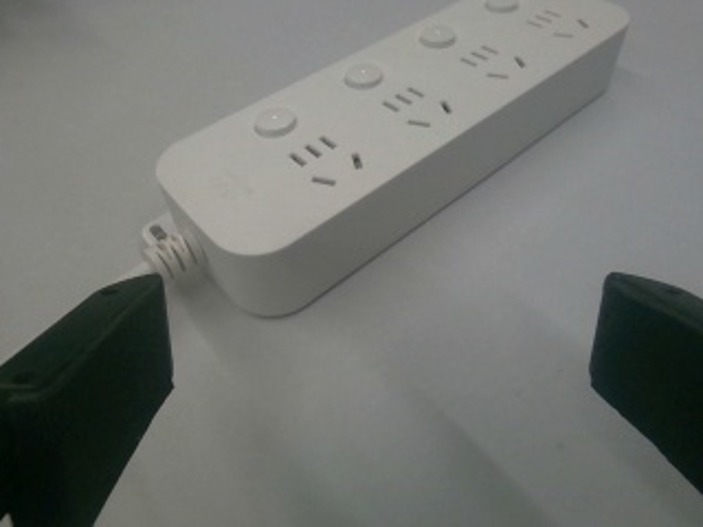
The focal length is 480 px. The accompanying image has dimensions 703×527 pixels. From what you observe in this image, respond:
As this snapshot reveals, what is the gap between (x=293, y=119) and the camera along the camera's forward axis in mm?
161

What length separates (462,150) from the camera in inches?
6.48

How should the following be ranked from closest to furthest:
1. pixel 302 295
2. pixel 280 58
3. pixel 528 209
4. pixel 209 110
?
pixel 302 295
pixel 528 209
pixel 209 110
pixel 280 58

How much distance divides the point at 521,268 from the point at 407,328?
0.045 meters

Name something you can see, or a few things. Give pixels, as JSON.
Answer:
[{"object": "cable collar", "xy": [163, 251]}]

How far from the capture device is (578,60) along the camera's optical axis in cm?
18.7

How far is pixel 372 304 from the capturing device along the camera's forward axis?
155mm

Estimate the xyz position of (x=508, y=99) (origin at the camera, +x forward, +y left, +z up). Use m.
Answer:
(0.170, -0.055, 0.057)

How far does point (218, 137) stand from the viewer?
161 mm

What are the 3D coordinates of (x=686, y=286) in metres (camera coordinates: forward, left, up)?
(0.156, -0.106, -0.007)

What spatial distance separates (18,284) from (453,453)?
6.17 inches

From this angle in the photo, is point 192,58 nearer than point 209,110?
No

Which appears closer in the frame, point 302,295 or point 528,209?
point 302,295

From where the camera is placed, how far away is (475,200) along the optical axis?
18.3cm

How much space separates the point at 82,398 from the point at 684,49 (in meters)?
0.297

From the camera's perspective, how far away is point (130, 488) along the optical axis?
0.398 ft

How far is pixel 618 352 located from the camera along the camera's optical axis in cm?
8.8

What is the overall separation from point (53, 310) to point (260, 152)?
0.291 ft
